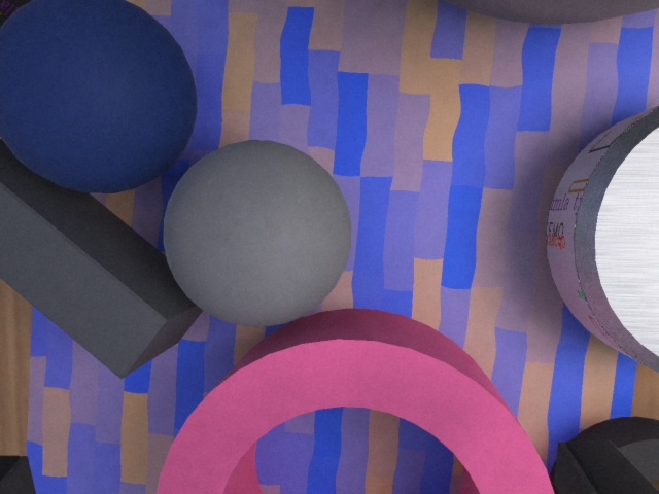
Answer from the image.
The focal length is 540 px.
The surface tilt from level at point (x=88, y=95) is 23°.
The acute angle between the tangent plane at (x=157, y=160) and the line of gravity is 11°.
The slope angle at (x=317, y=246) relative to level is 49°.
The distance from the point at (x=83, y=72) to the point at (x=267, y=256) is 3 in.
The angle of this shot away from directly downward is 6°.
